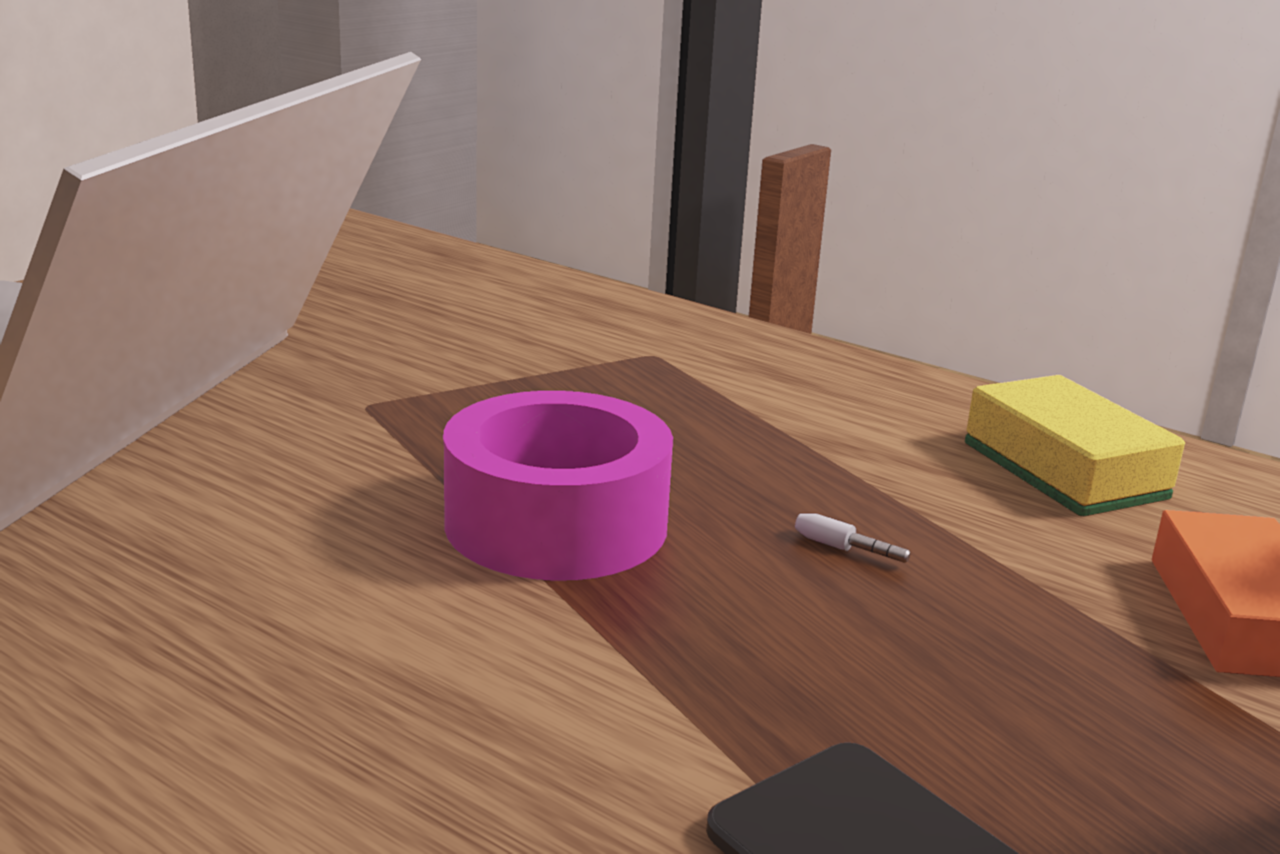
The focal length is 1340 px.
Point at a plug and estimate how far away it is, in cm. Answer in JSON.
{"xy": [845, 537], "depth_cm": 64.0}
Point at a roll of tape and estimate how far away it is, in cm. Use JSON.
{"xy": [556, 504], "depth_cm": 59.2}
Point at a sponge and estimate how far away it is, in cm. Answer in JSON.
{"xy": [1074, 444], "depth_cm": 69.1}
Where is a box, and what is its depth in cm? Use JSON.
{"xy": [1225, 585], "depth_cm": 57.6}
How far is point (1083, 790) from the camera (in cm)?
48.9
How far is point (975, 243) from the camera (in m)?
3.283
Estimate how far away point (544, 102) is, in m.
3.928
